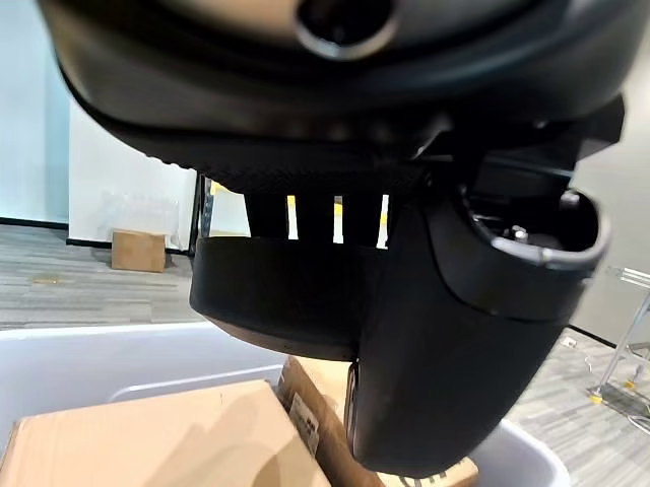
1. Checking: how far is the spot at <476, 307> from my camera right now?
It's roughly 6.0 cm from the lens.
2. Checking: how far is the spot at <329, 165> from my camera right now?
It's roughly 6.2 cm from the lens.
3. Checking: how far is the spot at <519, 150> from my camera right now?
It's roughly 5.5 cm from the lens.
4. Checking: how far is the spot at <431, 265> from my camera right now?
It's roughly 6.5 cm from the lens.
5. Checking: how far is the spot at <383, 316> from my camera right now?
It's roughly 8.1 cm from the lens.
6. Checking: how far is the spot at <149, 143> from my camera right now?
It's roughly 6.1 cm from the lens.
